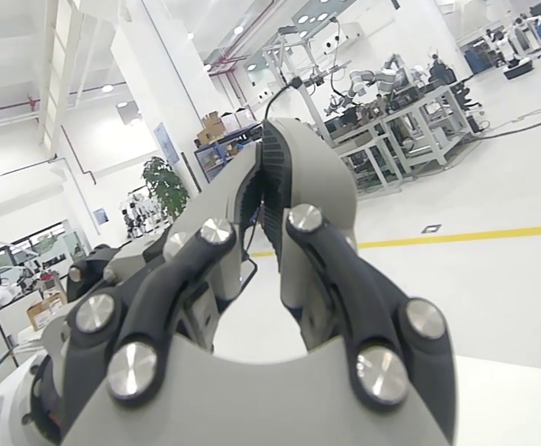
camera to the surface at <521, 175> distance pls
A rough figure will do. 2.6 m.
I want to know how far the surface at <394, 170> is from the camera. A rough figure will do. It's roughly 3.9 m from the lens.
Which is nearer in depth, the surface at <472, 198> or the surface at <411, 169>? Looks like the surface at <472, 198>.
